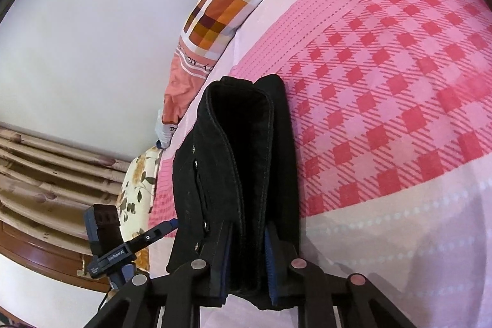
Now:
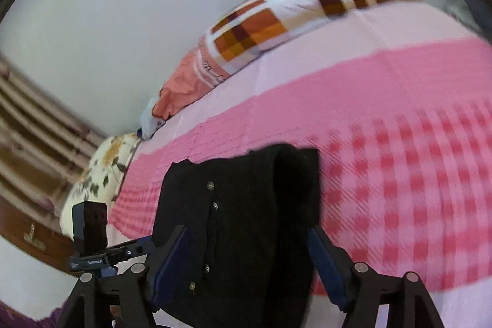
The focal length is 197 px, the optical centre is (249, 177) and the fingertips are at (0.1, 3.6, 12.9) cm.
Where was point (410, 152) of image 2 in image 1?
[364, 35]
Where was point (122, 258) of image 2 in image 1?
[142, 245]
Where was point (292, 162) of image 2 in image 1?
[242, 94]
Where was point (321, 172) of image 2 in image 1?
[289, 94]
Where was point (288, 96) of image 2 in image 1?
[257, 52]
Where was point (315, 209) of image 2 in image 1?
[286, 129]
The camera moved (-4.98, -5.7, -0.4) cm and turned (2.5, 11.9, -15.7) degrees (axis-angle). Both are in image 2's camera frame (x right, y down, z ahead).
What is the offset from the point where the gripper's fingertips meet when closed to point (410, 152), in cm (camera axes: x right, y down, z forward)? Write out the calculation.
Same point in image 1: (364, 35)
Lens distortion: significant, but it mostly cancels in the depth
Corrected for the turn = (364, 35) rotated by (-2.5, -11.9, 15.7) degrees = (340, 88)
Disparity in x = 340 − 410 = -70 px
Pixels from centre = 340 − 249 = 91 px
Depth = (focal length × move right − pixels from centre × move ahead) / disparity = (197 × (-4.98) − 91 × (-0.4)) / (-70) = (-981.06 − (-36.4)) / (-70) = -944.66 / (-70) = 13.5 cm
Right of the camera ≈ 14.9 cm
Down from the camera ≈ -2.3 cm
Offset = (right, down, depth) − fingertips = (14.9, -2.3, 13.5) − (0.1, 3.6, 12.9) = (14.8, -5.9, 0.6) cm
Between the fingers? no
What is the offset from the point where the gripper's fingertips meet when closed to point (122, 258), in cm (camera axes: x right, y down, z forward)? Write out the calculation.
Same point in image 1: (142, 245)
Lens distortion: too large to triangulate
Estimated depth ≈ 20.0 cm
Right of the camera ≈ -16.6 cm
Down from the camera ≈ 10.6 cm
Offset = (right, down, depth) − fingertips = (-16.6, 10.6, 20.0) − (0.1, 3.6, 12.9) = (-16.7, 7.0, 7.1) cm
Between the fingers? no
